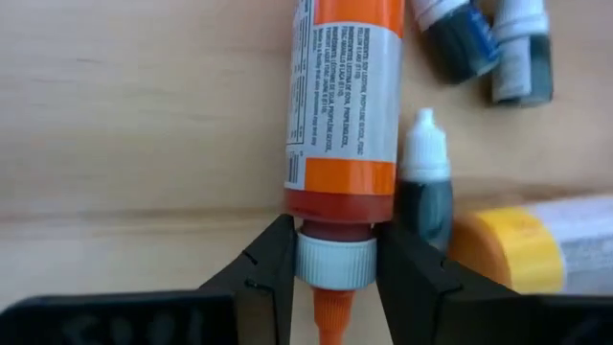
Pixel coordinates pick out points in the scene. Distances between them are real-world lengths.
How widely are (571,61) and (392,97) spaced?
9.7cm

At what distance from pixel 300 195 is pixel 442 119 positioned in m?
0.070

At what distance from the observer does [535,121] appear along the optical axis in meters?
0.124

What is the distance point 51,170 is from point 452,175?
0.146 metres

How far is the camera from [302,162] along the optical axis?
3.27 inches

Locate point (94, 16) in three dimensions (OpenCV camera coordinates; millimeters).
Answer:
(-73, -54, 104)

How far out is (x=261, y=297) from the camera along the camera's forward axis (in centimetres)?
5.6

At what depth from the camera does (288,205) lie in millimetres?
87

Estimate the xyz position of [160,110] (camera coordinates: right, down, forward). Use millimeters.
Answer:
(-52, -23, 108)

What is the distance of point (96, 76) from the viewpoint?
0.105m

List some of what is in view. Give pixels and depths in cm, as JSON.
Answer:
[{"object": "small dark green dropper bottle", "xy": [424, 187], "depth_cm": 10.1}, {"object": "large orange bottle", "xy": [342, 105], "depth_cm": 7.7}, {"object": "yellow bottle", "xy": [536, 243], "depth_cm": 9.1}]

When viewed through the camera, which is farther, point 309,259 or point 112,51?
point 112,51

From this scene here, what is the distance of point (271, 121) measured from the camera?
4.44 inches

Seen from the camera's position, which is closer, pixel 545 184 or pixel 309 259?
pixel 309 259

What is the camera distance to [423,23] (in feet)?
0.353

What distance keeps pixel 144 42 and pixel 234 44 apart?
0.101 ft

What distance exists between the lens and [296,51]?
0.085 metres

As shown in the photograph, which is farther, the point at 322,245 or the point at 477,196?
the point at 477,196
